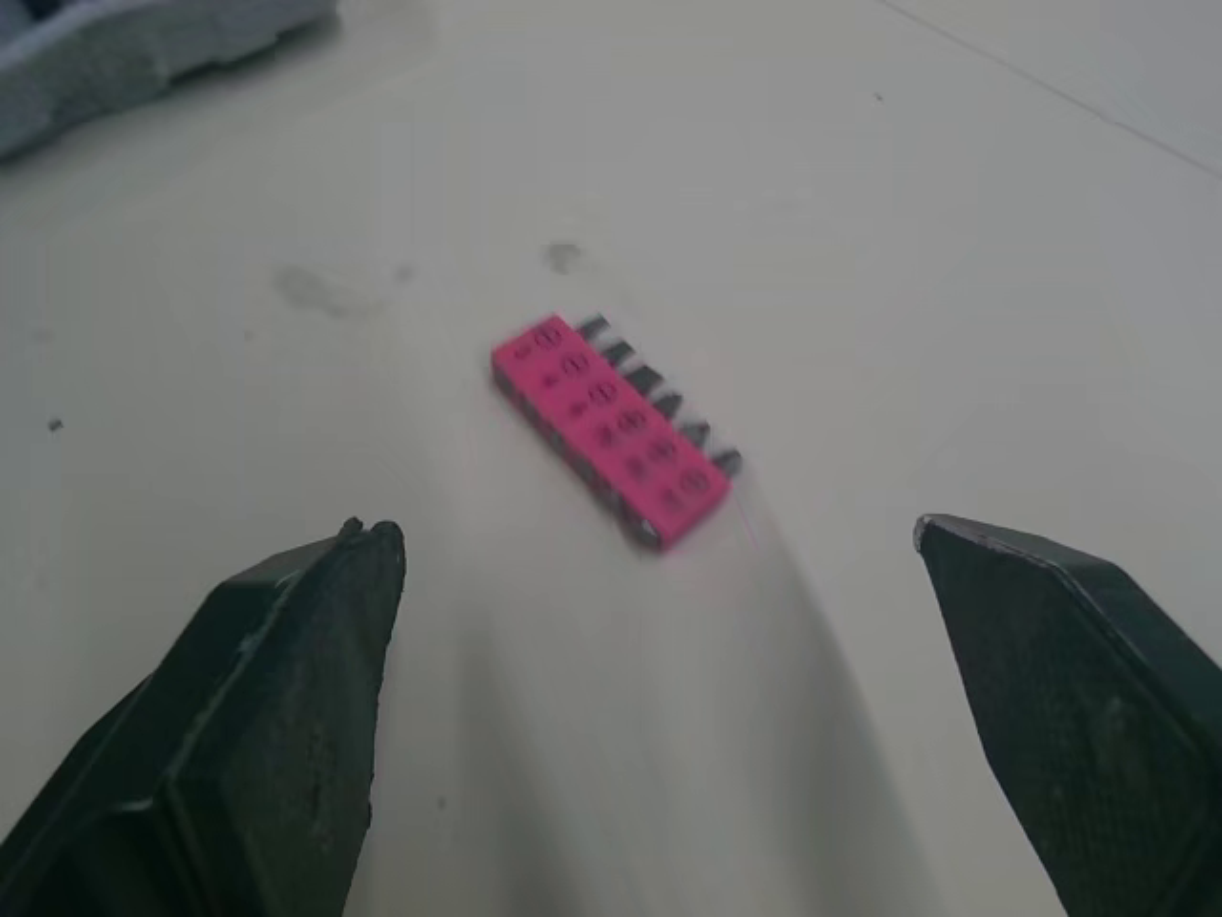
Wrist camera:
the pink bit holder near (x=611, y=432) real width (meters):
0.020
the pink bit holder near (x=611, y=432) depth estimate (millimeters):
140
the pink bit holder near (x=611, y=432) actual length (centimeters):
5.1
